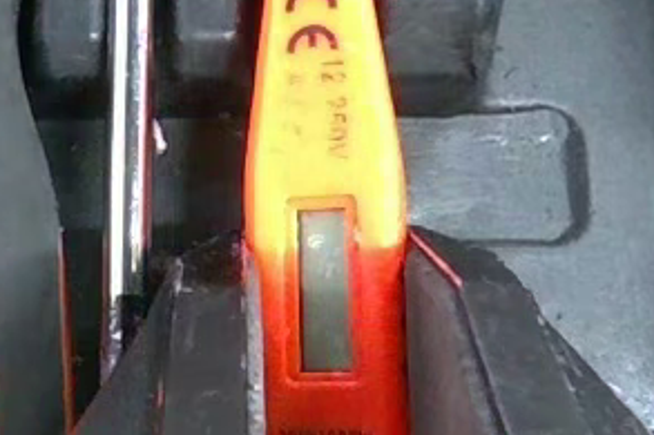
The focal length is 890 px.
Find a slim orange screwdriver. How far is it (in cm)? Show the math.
Pixel: (309, 188)
Opposite edges: (246, 251), (405, 245)
Apparent size = sqrt((405 - 246)**2 + (251 - 245)**2) = 159 px
True size ~ 1.6 cm
Depth = focal length * true size / apparent size = 890 * 1.6 / 159 = 9.0 cm
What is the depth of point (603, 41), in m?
0.12
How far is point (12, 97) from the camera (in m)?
0.10
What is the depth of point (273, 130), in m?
0.09
